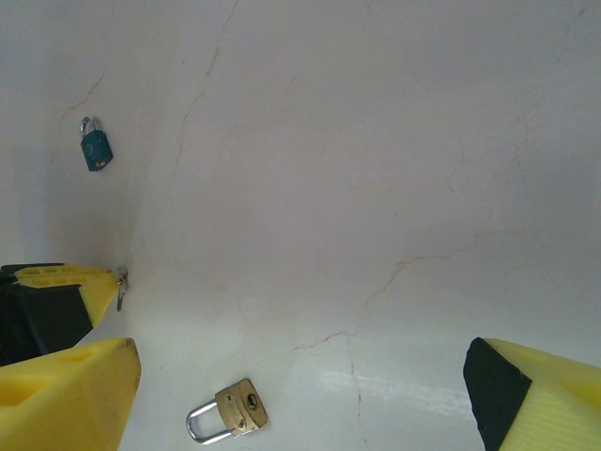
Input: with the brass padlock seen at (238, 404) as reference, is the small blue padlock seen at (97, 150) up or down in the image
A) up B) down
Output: A
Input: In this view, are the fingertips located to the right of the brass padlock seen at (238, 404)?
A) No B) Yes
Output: B
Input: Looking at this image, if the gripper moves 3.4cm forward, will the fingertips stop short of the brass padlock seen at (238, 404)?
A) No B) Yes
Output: B
